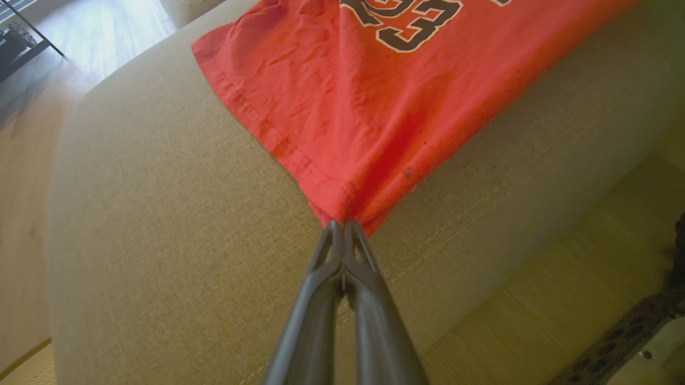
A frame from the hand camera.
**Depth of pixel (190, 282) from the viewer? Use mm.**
179

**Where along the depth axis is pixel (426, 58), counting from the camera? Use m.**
0.197

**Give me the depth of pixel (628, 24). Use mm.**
212

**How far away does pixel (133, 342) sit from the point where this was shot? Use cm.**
17.0

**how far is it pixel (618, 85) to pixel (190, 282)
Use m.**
0.355

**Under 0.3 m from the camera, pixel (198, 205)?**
Yes

